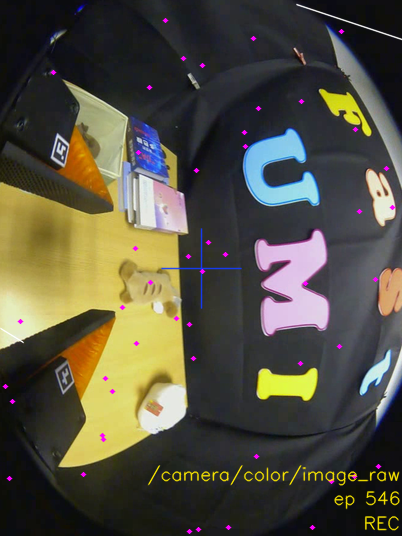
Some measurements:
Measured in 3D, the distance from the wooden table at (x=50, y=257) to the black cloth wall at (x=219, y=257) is 64.3 cm.
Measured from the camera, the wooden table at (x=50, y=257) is 31.4 cm away.
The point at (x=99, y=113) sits 31.2 cm from the camera.
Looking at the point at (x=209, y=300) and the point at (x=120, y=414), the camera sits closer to the point at (x=120, y=414).
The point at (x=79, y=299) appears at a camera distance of 37.8 cm.
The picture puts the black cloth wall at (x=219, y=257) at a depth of 76.4 cm.
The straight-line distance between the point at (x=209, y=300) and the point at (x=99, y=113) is 75.5 cm.
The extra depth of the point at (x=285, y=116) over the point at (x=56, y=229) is 28.1 cm.
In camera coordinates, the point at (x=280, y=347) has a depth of 62.1 cm.
